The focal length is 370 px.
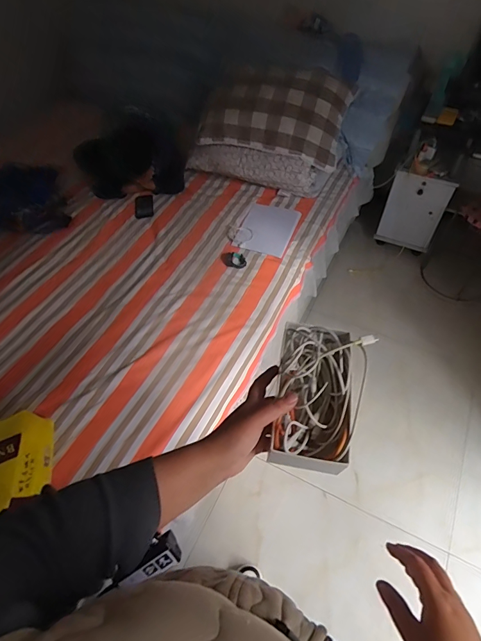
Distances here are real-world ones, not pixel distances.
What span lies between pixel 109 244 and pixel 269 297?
67.5cm

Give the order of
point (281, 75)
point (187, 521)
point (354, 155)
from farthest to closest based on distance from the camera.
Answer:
point (354, 155) > point (281, 75) > point (187, 521)

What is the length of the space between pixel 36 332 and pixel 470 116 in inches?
70.40

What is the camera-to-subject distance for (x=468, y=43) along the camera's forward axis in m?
1.442

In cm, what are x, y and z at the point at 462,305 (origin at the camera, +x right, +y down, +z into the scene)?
(108.3, -7.3, 179.1)

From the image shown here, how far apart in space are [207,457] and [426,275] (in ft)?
5.921

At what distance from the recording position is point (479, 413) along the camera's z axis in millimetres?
1466

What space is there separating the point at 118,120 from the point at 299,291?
1150 millimetres

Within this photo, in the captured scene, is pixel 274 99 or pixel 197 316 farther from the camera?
pixel 274 99

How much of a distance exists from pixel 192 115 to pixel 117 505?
1.858 m

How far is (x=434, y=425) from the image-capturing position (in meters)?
1.440

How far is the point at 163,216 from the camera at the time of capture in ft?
5.090

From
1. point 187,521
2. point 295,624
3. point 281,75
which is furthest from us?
point 281,75

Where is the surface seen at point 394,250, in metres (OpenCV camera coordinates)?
(0.815, -0.373, 1.948)

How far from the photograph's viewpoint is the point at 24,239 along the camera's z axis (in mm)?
1447

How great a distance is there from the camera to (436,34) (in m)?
1.460

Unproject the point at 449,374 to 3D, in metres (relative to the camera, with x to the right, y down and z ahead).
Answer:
(0.922, 0.236, 1.617)

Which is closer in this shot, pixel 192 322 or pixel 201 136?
pixel 192 322

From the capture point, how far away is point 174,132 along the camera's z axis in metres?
1.801

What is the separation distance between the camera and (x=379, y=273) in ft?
6.216

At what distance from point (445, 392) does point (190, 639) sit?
162.5 cm

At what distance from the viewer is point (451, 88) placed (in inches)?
59.60

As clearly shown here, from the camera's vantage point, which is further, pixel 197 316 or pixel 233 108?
pixel 233 108
